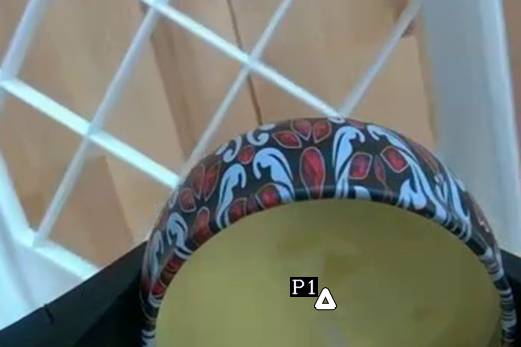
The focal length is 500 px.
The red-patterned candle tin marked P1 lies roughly 0.7 in from the fingertips.
